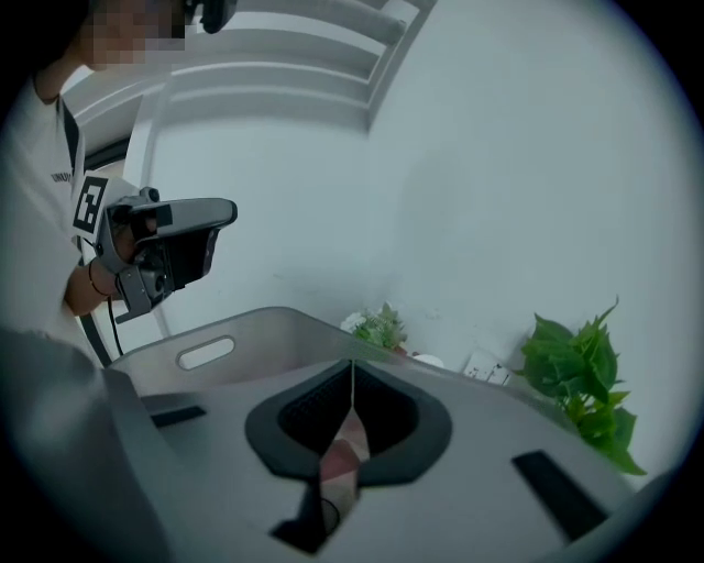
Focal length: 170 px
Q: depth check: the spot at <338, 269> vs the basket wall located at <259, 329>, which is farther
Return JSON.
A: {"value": "spot at <338, 269>"}
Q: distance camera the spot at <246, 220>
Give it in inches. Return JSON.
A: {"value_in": 20.1}
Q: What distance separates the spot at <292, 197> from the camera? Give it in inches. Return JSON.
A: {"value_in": 21.7}
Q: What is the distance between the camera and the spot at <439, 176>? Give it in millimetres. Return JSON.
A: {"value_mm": 322}
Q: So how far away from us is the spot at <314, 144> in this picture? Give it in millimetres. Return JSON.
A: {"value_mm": 526}
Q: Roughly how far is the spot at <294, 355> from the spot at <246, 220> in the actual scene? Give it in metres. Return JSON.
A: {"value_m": 0.504}
